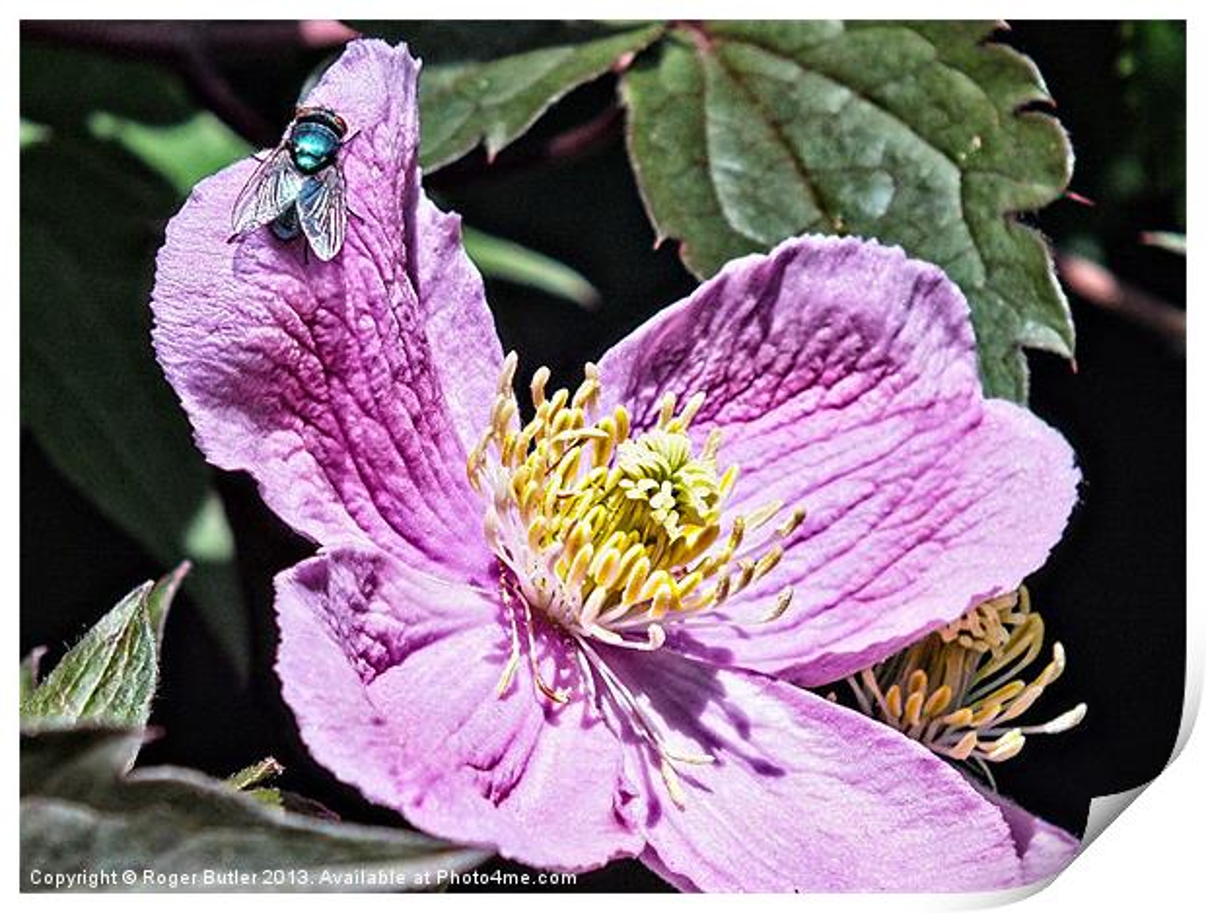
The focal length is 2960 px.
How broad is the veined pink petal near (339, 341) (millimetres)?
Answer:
about 20 mm
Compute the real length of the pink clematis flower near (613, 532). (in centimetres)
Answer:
about 6.6 cm
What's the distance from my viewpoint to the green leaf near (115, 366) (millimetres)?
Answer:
about 203 mm
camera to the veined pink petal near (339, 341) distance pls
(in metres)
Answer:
about 0.180 m
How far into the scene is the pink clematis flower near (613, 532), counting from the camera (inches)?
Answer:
about 7.3 in
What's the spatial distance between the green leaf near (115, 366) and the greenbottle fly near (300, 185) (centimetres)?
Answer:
about 3.1 cm
